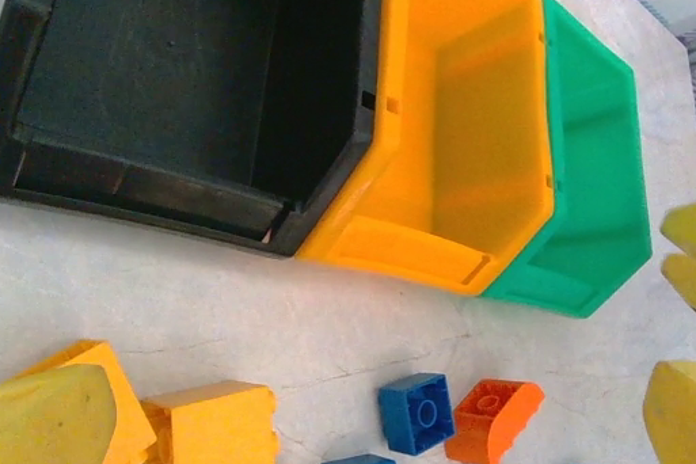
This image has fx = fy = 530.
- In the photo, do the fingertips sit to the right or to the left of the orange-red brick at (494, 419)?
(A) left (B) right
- A
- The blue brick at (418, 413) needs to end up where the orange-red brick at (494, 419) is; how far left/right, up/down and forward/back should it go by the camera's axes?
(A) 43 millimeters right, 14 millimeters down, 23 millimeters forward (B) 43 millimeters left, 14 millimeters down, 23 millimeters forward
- A
